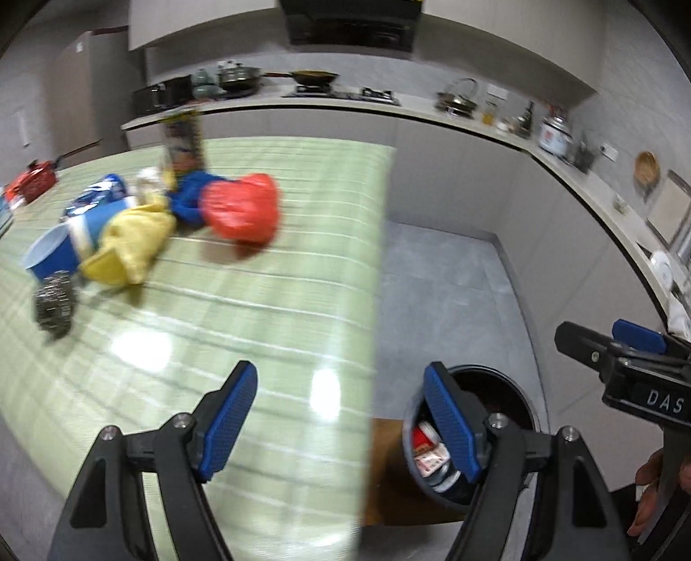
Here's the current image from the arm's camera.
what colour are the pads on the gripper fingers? The pads on the gripper fingers are blue.
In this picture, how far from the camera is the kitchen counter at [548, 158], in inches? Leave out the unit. 45.1
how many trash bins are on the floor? just one
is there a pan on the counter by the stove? yes, there is
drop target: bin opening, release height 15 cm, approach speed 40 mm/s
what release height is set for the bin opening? The release height is set to 15 cm.
